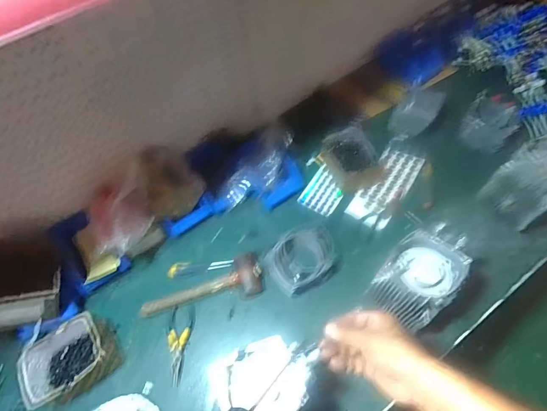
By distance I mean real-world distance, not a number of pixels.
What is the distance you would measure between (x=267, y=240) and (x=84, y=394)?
0.504m

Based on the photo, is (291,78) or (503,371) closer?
(291,78)

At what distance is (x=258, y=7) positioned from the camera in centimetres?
91.0

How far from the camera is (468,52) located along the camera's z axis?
3.416 ft

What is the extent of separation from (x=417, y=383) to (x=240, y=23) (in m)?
0.771

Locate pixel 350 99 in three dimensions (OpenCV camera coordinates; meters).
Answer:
(0.250, -0.347, 1.069)

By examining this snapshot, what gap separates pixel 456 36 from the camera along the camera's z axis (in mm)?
1047

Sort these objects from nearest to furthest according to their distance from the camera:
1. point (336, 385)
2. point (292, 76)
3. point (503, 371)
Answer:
point (336, 385)
point (292, 76)
point (503, 371)

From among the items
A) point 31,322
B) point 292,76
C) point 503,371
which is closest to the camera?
point 31,322

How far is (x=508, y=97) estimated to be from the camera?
99.4 cm

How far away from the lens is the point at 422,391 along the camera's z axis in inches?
14.23

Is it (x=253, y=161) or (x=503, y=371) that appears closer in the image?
(x=253, y=161)

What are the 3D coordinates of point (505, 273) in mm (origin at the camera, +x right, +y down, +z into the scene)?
(524, 154, 738)

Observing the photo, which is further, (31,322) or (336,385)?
(31,322)

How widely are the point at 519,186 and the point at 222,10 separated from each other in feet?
2.421

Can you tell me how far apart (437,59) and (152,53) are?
886 millimetres

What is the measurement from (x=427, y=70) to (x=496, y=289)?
27.98 inches

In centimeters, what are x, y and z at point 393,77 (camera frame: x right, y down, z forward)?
(38.5, -40.8, 104.6)

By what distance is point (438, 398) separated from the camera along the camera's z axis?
352mm

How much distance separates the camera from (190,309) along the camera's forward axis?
2.473 ft

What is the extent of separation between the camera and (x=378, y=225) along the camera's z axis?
826mm

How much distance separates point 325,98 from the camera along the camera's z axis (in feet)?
3.523

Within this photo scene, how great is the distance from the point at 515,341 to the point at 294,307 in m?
1.063
